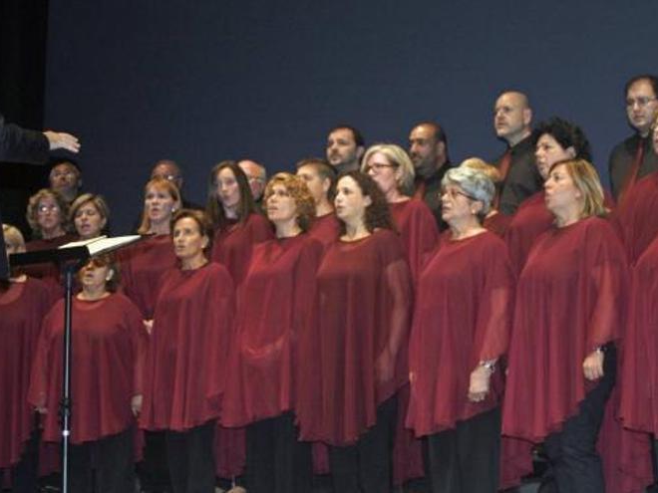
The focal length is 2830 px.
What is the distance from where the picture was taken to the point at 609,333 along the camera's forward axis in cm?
1065

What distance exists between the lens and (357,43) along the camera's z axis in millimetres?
17562

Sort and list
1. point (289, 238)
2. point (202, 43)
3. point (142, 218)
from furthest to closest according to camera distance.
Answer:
point (202, 43)
point (142, 218)
point (289, 238)

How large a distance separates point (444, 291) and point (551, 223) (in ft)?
2.11

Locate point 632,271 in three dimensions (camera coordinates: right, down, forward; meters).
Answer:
(1.17, 0.10, 10.93)

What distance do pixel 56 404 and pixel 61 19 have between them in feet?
22.2

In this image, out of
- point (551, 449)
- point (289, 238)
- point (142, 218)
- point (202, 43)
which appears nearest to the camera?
point (551, 449)

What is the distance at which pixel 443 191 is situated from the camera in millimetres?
12022

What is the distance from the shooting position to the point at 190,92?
1911cm

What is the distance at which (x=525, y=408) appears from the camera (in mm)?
10943

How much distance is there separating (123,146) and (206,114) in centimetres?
99

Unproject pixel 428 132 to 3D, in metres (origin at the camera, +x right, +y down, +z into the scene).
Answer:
(0.50, -0.57, 14.22)

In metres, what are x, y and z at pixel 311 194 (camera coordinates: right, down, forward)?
(-0.08, -0.24, 13.18)

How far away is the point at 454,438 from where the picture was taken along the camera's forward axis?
11.5 meters

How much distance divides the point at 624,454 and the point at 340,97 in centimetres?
683

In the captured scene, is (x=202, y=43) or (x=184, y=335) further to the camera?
(x=202, y=43)

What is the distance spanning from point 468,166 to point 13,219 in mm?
7347

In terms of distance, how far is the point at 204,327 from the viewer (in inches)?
523

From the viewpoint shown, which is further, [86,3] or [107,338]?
[86,3]

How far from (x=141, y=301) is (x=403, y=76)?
121 inches

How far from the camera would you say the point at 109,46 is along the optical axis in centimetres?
1988

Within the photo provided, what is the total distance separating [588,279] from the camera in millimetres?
10958

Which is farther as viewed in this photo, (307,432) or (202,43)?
(202,43)
